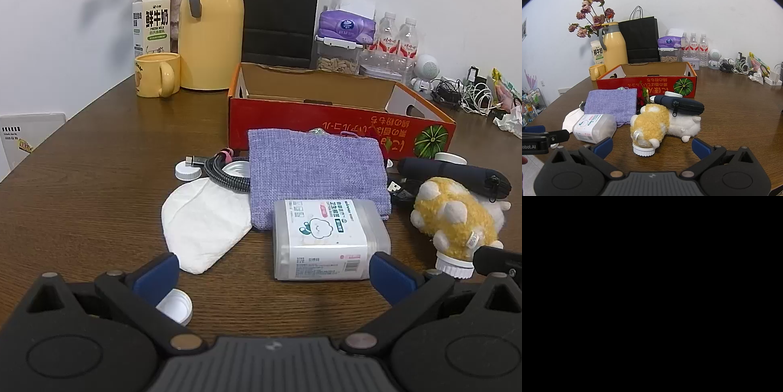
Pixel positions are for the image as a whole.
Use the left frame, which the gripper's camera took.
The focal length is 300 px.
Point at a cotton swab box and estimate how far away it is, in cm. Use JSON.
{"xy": [328, 238], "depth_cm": 20.1}
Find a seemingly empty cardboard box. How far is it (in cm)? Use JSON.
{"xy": [337, 117], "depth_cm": 36.0}
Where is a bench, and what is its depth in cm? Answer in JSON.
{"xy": [76, 193], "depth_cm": 27.6}
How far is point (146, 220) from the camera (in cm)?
25.6
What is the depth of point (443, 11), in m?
0.699
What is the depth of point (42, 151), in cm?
34.4
